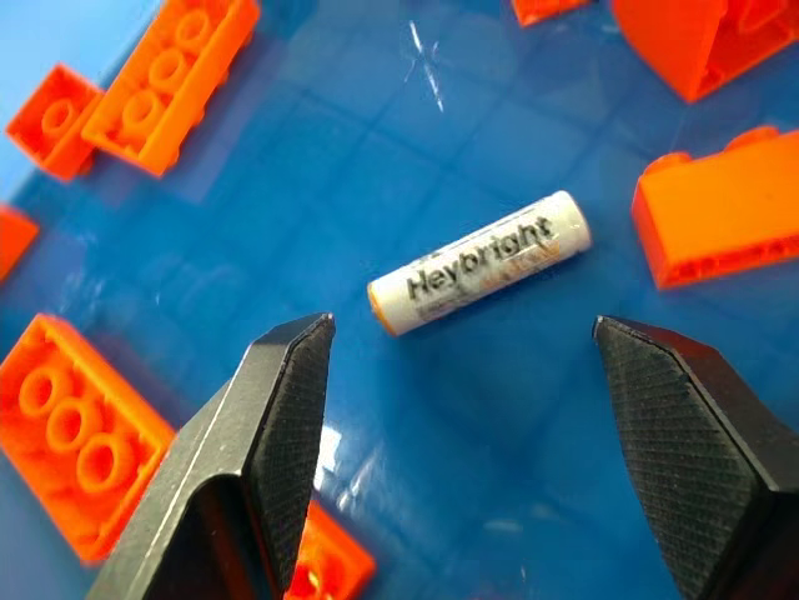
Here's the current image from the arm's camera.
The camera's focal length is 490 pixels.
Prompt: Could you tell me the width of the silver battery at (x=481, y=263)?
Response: 14 mm

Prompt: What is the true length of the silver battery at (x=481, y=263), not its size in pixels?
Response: 49 mm

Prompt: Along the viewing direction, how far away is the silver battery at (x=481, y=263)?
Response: 107 mm

